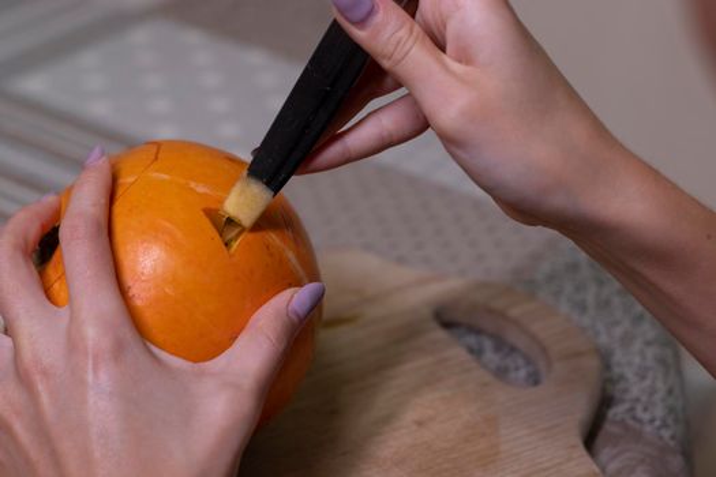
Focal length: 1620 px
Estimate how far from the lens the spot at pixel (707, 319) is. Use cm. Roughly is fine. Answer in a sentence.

I'd estimate 70 centimeters.

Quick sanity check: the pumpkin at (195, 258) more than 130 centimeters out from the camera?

no

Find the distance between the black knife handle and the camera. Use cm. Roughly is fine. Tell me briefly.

66 centimeters from the camera.

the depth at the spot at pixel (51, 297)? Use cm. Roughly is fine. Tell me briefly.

Somewhere near 67 centimeters.

